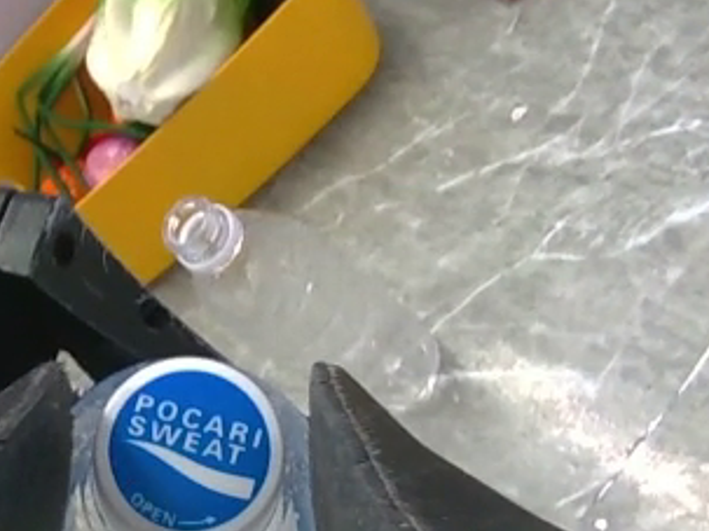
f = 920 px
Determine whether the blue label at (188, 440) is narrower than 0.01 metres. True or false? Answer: false
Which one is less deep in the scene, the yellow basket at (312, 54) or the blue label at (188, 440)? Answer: blue label
